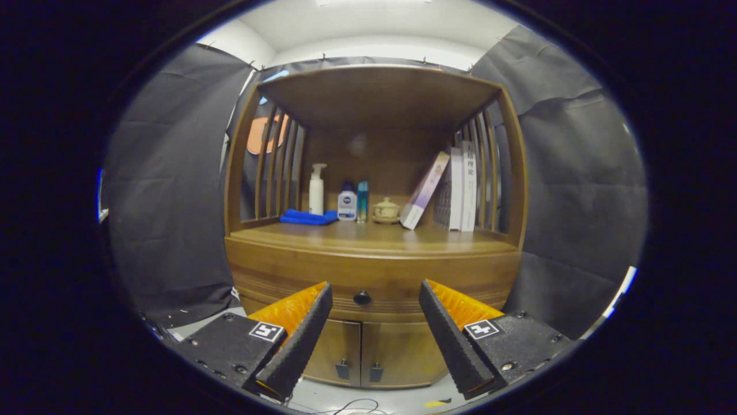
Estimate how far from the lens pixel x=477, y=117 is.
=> approximately 37.8 centimetres
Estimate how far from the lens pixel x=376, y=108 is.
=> approximately 43.7 centimetres
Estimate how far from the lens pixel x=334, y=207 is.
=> approximately 61.9 centimetres
